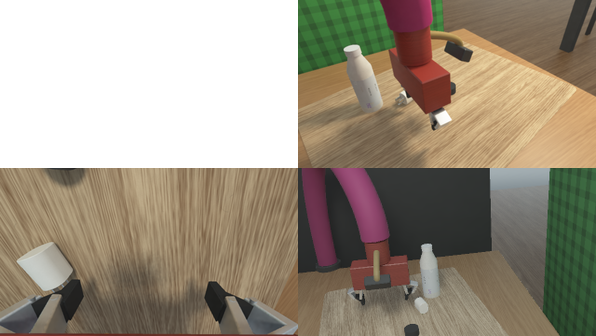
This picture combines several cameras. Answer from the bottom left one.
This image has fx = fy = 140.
Operator: Could you tell me how far to the left or right the plug is from the fingers?
Robot: Left: 8.6 centimetres.
